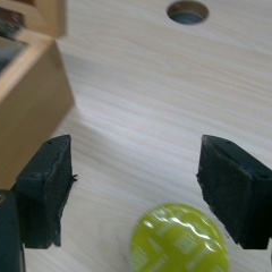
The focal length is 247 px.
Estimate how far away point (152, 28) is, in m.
0.28
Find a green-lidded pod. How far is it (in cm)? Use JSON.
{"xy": [180, 238], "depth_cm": 13.6}
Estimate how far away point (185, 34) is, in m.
0.27
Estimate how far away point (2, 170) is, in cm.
17.2
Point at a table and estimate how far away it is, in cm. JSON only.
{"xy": [214, 85], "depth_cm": 23.5}
